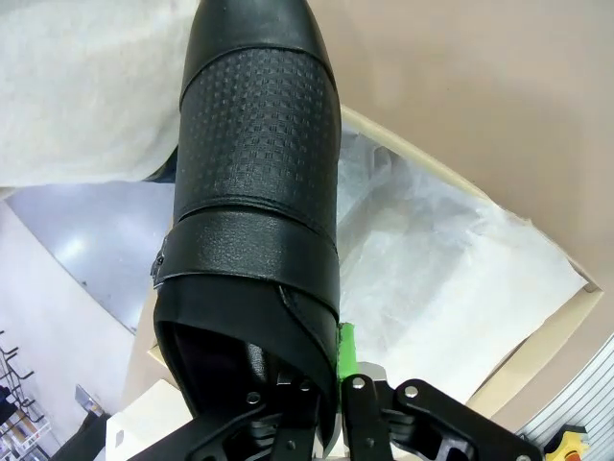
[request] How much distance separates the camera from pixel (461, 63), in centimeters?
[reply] Looks like 29.8 cm.
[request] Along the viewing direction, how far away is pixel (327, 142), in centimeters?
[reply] Close to 12.8 cm.
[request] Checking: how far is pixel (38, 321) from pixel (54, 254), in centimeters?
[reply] Approximately 78.3 cm.
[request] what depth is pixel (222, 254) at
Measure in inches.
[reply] Pixel (222, 254) sits about 3.9 in away.
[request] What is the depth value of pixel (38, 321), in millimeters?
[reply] Estimated at 2286 mm.
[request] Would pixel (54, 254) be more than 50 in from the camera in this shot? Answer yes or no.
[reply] yes
